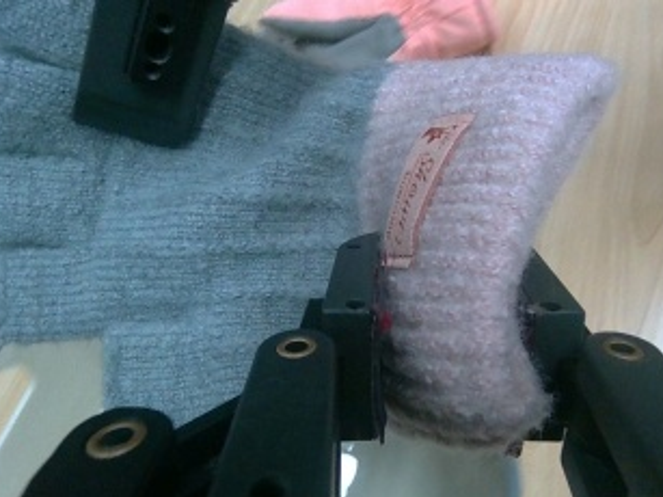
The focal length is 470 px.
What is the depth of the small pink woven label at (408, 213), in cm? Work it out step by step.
Real size ≈ 3.4 cm
Edge pixels: (386, 267), (450, 116)
Size in the image = √((450 − 386)² + (267 − 116)²) = 164 px
Distance = focal length × real size ÷ size in the image = 470 × 3.4 ÷ 164 = 9.7 cm
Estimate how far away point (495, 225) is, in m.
0.081
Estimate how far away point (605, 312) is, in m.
0.247
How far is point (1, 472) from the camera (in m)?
0.250
